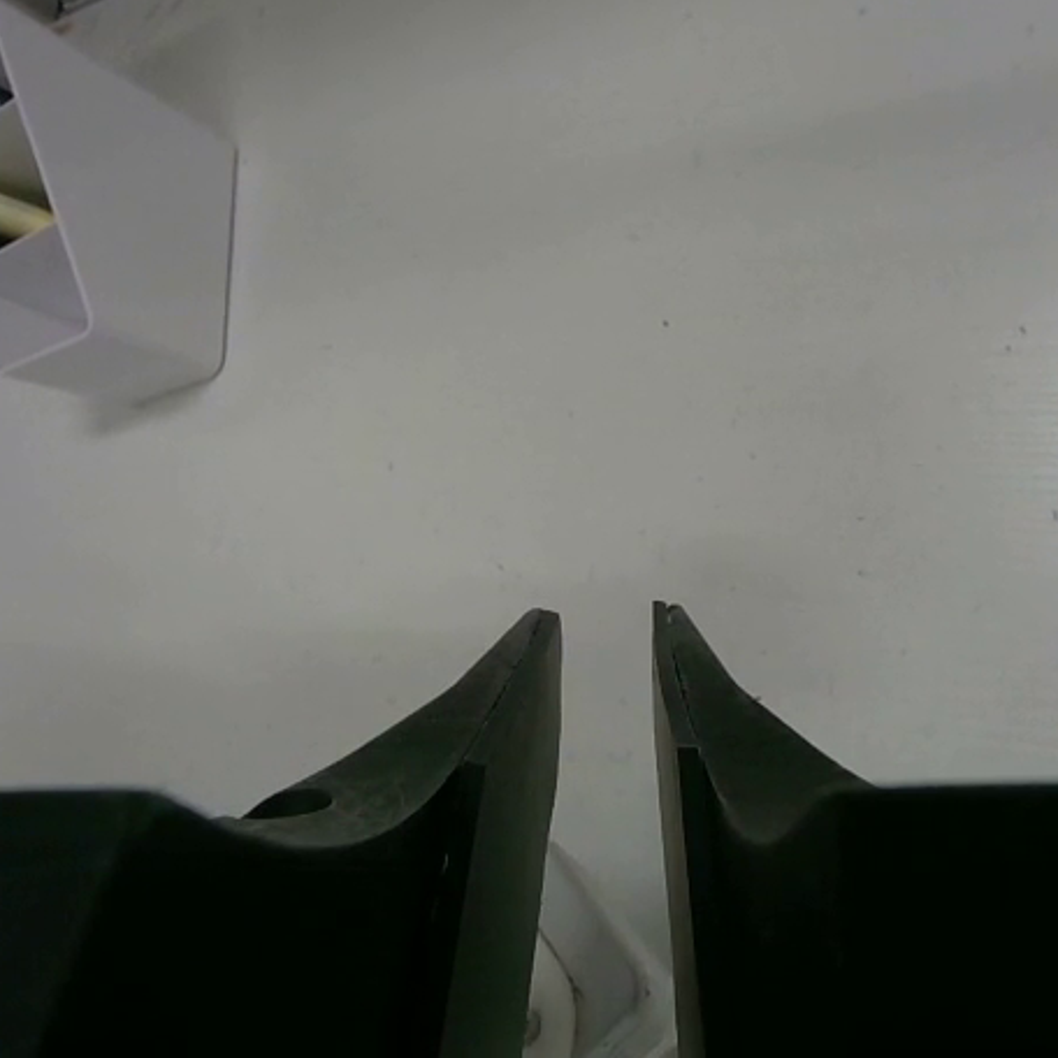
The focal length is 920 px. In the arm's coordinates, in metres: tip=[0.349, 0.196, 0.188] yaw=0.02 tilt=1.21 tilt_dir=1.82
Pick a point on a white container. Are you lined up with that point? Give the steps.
White container: pixel (105, 305)
Going straight down, the gripper lands at: (887, 690)
Offset right in the picture ≈ -0.322 m
Offset up in the picture ≈ 0.183 m
Picture right, in the arm's axes = (cos(yaw), sin(yaw)) = (cos(0.02), sin(0.02)) = (1.000, 0.020)
Picture up, in the arm's axes = (-sin(yaw), cos(yaw)) = (-0.020, 1.000)
Move = offset right × picture right + offset up × picture up = -0.322 × (1.000, 0.020) + 0.183 × (-0.020, 1.000) = (-0.326, 0.177) m
Goal = tip + move = (0.349, 0.196) + (-0.326, 0.177) = (0.023, 0.373) m
Length of the move = √((-0.326)² + 0.177²) = 0.371 m
Lined up (within 0.02 m)? 0.371 ≥ 0.02, so no
